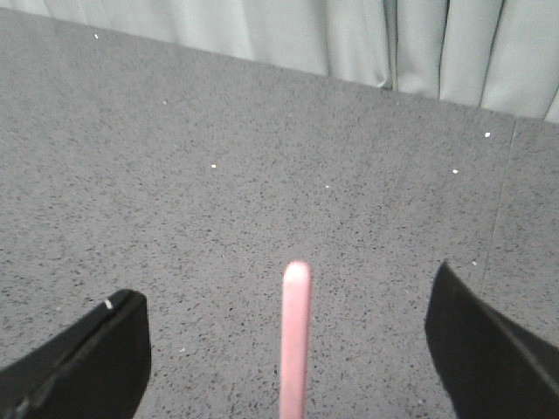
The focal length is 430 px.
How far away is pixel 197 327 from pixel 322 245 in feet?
0.420

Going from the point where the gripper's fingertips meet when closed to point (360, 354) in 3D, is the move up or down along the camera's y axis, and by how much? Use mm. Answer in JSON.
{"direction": "down", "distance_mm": 81}

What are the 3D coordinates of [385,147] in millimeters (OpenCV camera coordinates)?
(121, -58, 478)

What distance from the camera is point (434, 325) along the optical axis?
4.37 inches

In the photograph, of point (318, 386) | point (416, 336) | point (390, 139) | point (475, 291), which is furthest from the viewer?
point (390, 139)

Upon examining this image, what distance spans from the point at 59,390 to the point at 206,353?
0.258 m

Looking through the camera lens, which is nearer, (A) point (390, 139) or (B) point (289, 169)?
(B) point (289, 169)

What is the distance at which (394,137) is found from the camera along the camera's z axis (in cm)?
48.9

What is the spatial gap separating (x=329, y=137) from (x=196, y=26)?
0.292m

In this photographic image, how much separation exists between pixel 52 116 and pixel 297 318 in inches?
20.82

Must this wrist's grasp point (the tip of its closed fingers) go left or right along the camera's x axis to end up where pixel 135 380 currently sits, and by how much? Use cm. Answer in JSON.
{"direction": "left", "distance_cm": 3.8}

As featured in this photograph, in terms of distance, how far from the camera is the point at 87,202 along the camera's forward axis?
0.436m

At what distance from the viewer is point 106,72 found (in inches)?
24.29

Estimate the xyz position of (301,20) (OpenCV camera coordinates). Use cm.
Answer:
(3.2, -22.9, 55.4)

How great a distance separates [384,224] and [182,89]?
1.099 ft

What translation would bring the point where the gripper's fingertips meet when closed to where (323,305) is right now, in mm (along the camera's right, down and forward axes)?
(34, 53, 226)

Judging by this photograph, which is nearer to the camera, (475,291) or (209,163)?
(475,291)

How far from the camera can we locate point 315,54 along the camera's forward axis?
57.8 centimetres

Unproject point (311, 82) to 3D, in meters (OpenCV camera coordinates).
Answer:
(0.046, -0.157, 0.579)

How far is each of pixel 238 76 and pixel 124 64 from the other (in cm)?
17.4

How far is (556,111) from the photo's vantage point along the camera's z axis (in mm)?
487

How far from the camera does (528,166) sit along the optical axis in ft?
1.464

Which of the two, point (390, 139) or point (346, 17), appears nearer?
point (390, 139)

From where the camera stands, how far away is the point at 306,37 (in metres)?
0.567

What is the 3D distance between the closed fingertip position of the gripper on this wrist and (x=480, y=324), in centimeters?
4.8

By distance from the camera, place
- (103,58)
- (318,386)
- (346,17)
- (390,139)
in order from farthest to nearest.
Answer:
(103,58) → (346,17) → (390,139) → (318,386)

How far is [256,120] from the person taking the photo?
52.1 cm
